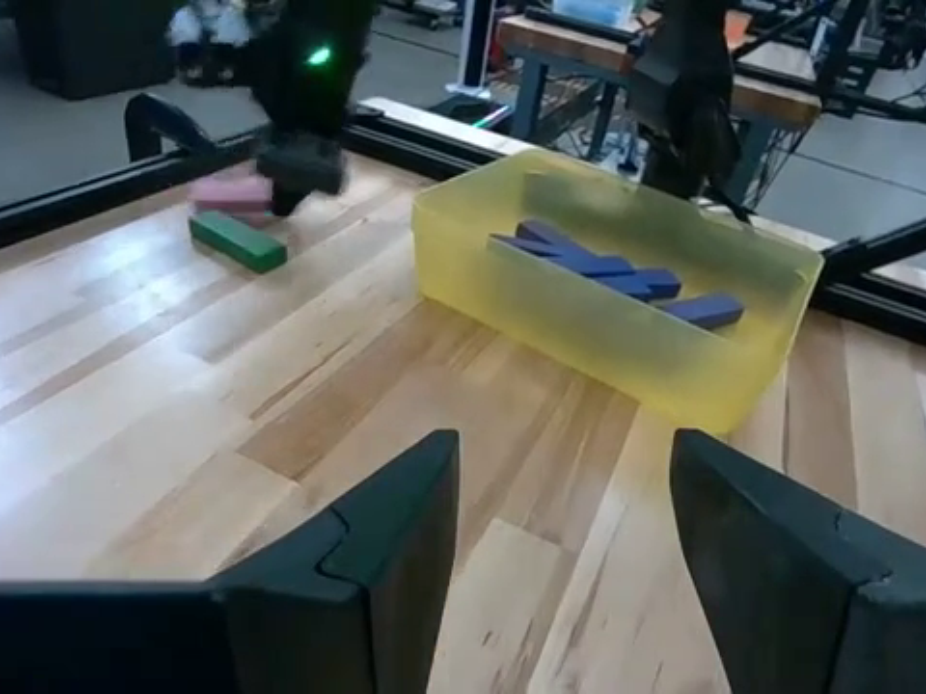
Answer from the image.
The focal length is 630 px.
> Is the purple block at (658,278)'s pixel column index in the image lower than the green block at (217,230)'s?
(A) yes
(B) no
B
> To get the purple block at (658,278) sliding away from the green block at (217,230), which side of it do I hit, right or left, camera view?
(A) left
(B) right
A
